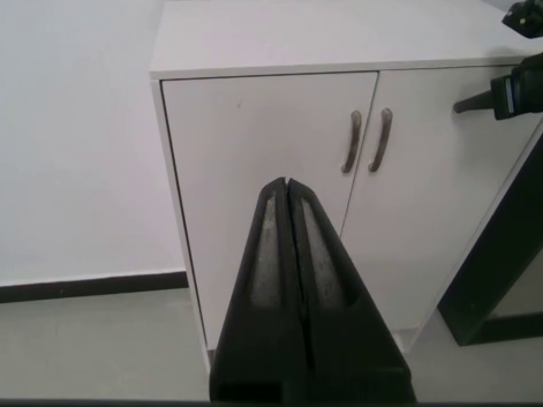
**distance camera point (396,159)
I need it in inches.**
22.4

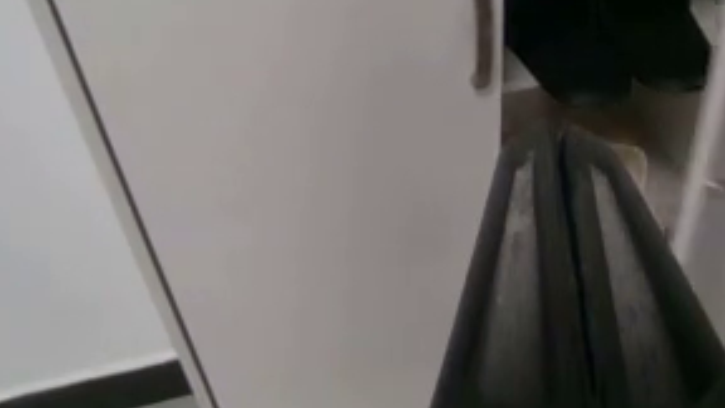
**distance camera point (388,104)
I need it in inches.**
22.0

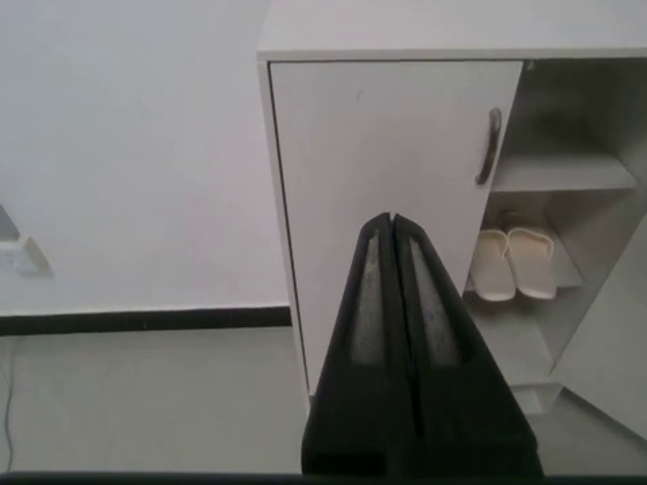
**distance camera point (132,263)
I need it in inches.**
41.7

